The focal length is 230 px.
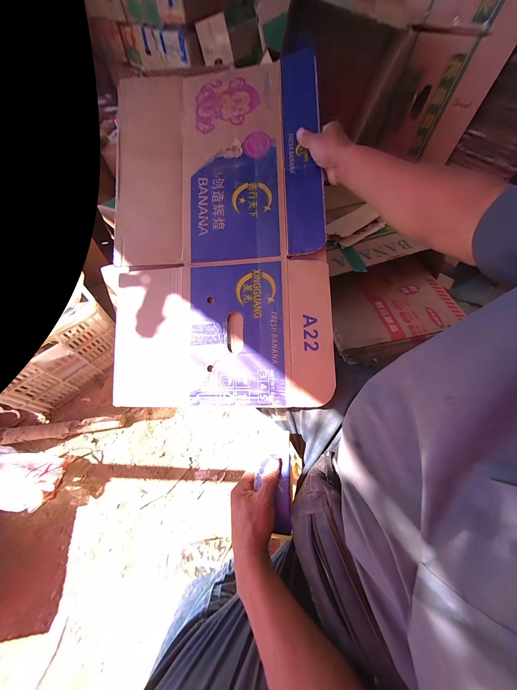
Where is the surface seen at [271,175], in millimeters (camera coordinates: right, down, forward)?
(24, -329, 438)

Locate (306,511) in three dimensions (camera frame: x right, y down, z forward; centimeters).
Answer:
(6.6, 22.8, 30.7)

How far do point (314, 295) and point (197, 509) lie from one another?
0.745 metres

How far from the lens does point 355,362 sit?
2.214 ft

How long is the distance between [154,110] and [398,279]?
2.614 feet

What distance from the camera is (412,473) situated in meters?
0.228

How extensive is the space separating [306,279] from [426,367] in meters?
0.248

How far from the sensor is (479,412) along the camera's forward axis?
175 mm

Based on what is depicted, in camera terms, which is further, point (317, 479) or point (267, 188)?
point (267, 188)

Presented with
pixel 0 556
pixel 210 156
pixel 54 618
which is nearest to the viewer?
pixel 210 156

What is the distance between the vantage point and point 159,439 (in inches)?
32.32

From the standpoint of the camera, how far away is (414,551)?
196mm

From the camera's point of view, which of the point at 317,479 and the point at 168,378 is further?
the point at 168,378

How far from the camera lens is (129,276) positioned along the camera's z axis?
45.9 cm

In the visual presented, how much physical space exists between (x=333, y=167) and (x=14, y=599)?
1293 mm

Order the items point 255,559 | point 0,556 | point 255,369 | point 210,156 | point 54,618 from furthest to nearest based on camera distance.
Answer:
point 0,556 > point 54,618 > point 210,156 > point 255,369 > point 255,559

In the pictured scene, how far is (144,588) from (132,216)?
0.948 m

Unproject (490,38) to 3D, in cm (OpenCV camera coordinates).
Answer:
(94.8, -125.4, 92.1)

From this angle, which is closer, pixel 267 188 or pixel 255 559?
pixel 255 559

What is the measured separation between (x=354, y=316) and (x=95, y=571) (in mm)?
1047

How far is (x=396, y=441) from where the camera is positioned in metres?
0.253

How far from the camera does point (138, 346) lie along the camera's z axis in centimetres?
44.6

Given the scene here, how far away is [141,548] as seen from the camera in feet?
2.187
